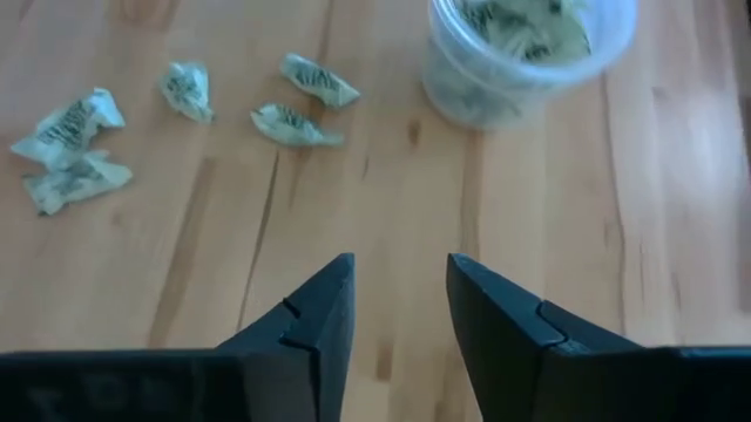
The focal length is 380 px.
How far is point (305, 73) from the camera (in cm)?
24.4
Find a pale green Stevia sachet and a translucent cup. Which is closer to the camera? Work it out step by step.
Pale green Stevia sachet: pixel (279, 122), depth: about 23.3 cm
Translucent cup: pixel (486, 87), depth: about 20.3 cm
Comparison: 20.3 < 23.3
Closer: translucent cup
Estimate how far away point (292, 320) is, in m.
0.067
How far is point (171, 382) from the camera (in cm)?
3.6
